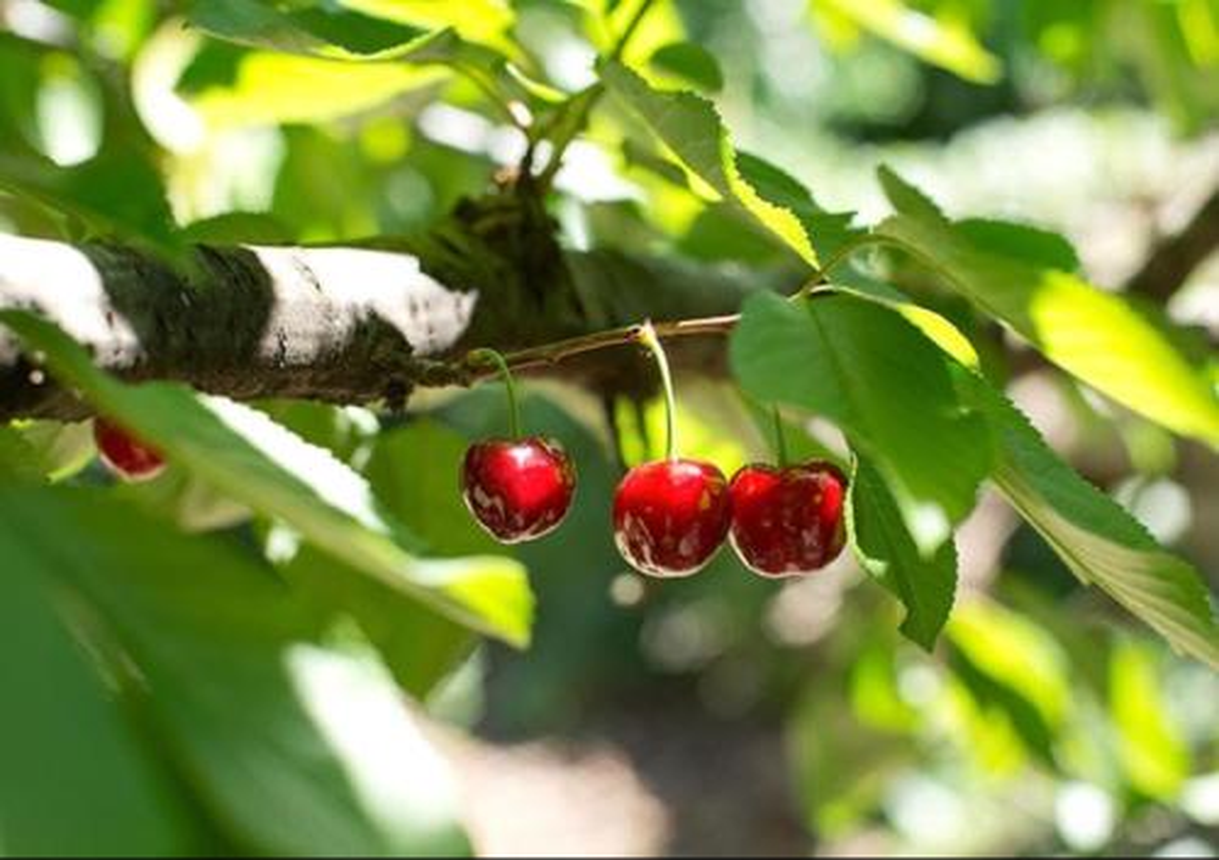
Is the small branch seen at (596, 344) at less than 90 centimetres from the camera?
Yes.
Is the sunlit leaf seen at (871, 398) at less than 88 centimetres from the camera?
Yes.
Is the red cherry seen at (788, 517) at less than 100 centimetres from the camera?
Yes.
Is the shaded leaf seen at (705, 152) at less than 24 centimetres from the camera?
No.
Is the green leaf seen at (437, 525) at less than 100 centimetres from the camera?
Yes.
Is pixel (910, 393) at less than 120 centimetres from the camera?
Yes.
